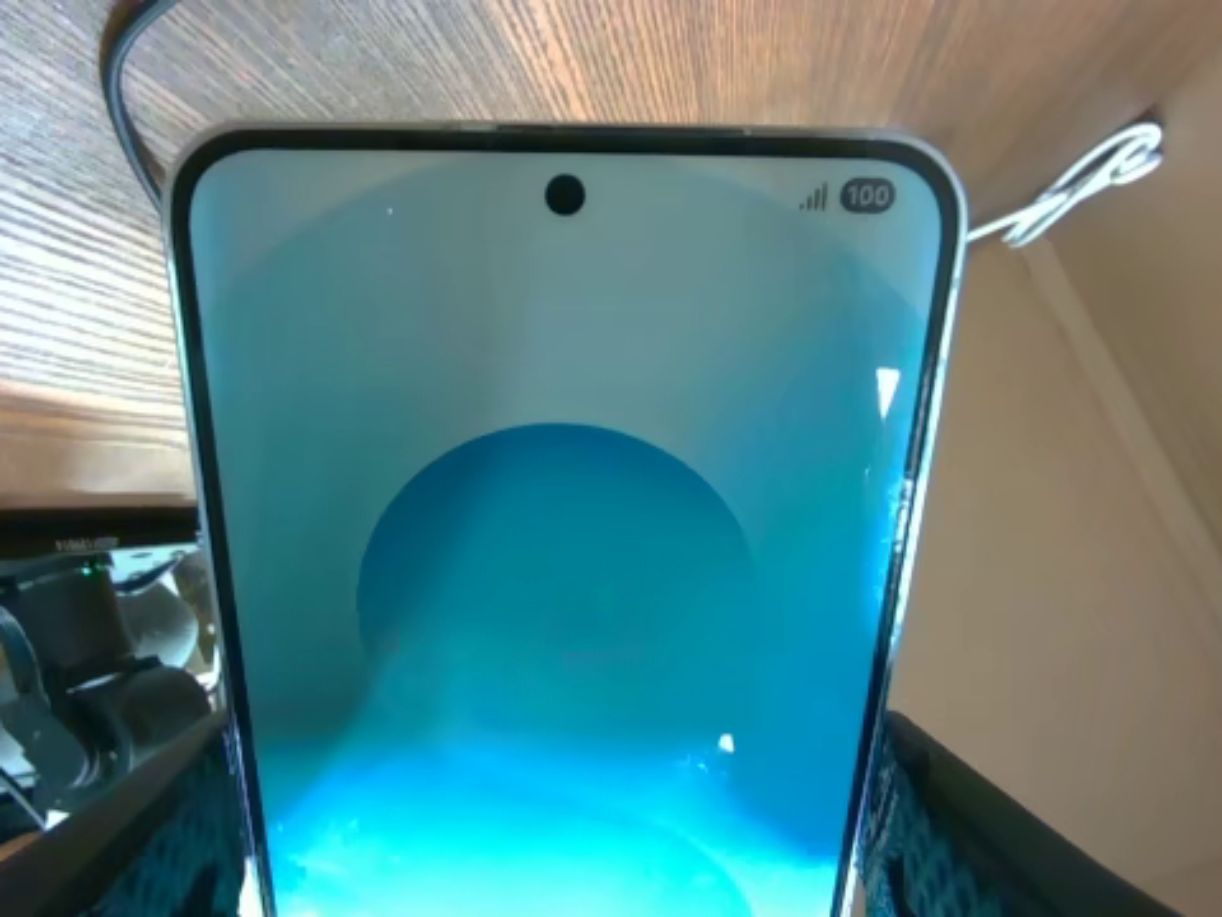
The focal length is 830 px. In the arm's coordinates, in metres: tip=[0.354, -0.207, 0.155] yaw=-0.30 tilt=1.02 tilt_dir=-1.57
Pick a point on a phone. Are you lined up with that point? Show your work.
Phone: pixel (566, 342)
Going straight down, the gripper lands at: (556, 752)
Error right in the picture ≈ 0.018 m
Error up in the picture ≈ 0.027 m
Picture right, in the arm's axes = (cos(yaw), sin(yaw)) = (cos(-0.30), sin(-0.30)) = (0.955, -0.296)
Picture up, in the arm's axes = (-sin(yaw), cos(yaw)) = (0.296, 0.955)
Move = error right × picture right + error up × picture up = 0.018 × (0.955, -0.296) + 0.027 × (0.296, 0.955) = (0.025, 0.020) m
New position = tip + move = (0.354, -0.207) + (0.025, 0.020) = (0.379, -0.187) m
Length of the move = √(0.025² + 0.020²) = 0.032 m
Lined up (within 0.02 m)? 0.032 ≥ 0.02, so no
